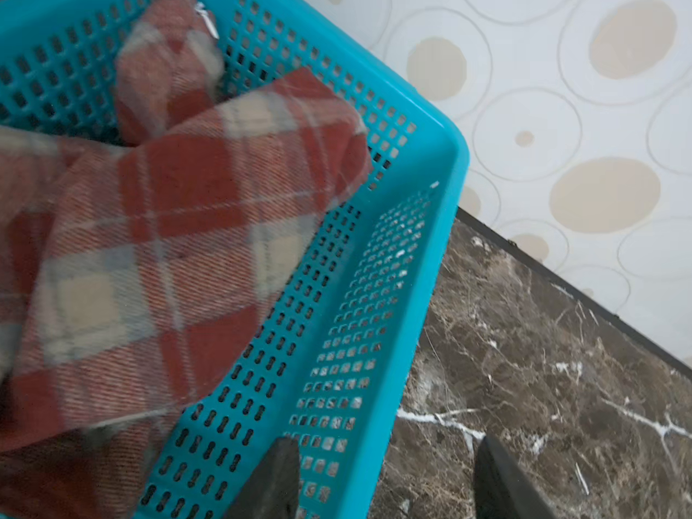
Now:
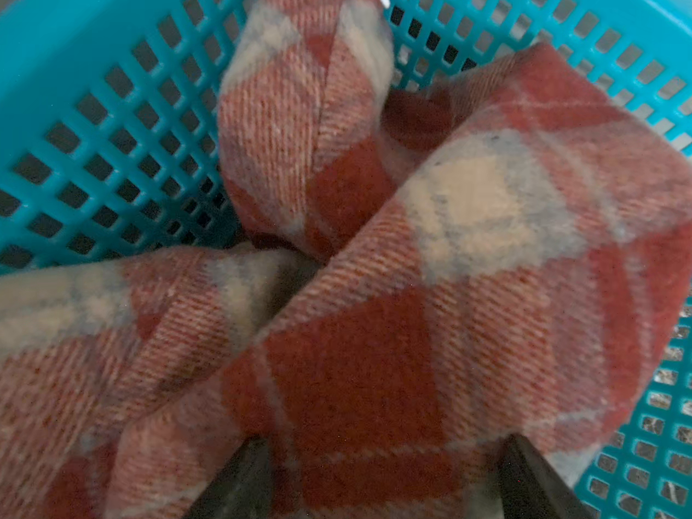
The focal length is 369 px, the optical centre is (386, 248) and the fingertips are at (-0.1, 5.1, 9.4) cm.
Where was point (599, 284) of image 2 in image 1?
[303, 139]
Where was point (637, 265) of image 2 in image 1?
[320, 134]
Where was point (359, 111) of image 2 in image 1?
[196, 76]
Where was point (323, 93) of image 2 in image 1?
[177, 64]
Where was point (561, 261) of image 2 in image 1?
[287, 131]
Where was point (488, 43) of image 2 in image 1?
[281, 69]
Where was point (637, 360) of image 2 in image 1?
[323, 169]
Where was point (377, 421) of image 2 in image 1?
[202, 193]
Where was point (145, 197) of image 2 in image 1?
[58, 118]
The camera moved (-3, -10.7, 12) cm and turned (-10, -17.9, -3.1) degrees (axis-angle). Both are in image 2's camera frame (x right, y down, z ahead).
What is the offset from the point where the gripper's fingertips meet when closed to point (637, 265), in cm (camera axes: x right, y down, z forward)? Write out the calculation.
Match in image 1: (320, 134)
Lens distortion: small, but non-square pixels can throw off triangulation
Depth by eye ≈ 9.8 cm
Right of the camera = (x - centre x) * depth / focal length = (637 - 386) * 9.8 / 369 = 6.7 cm
Down from the camera = (y - centre y) * depth / focal length = (265 - 248) * 9.8 / 369 = 0.5 cm
From the fingertips = (right, down, depth) - fingertips = (6.7, 0.5, 9.8) - (-0.1, 5.1, 9.4) = (6.8, -4.6, 0.4) cm
Between the fingers? no
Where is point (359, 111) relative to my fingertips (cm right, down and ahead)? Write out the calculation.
Match in image 1: (196, 76)
Lens distortion: small, but non-square pixels can throw off triangulation
Depth by eye ≈ 11.5 cm
Right of the camera ≈ -0.8 cm
Down from the camera ≈ -4.0 cm
From the fingertips = (right, down, depth) - fingertips = (-0.8, -4.0, 11.5) - (-0.1, 5.1, 9.4) = (-0.7, -9.1, 2.1) cm
Between the fingers? no
